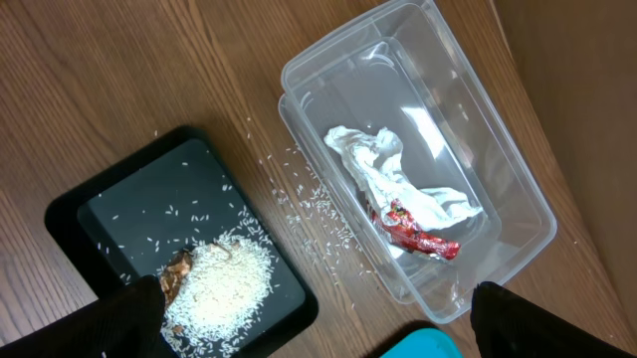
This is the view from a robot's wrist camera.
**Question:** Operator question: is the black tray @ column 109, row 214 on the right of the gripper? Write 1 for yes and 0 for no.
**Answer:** 0

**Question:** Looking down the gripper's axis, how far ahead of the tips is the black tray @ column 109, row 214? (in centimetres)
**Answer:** 24

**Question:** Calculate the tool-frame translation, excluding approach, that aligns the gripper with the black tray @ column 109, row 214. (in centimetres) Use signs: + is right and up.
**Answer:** -24, -13

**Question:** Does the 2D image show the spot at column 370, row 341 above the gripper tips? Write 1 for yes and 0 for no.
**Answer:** 0

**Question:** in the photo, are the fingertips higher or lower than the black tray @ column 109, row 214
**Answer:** lower

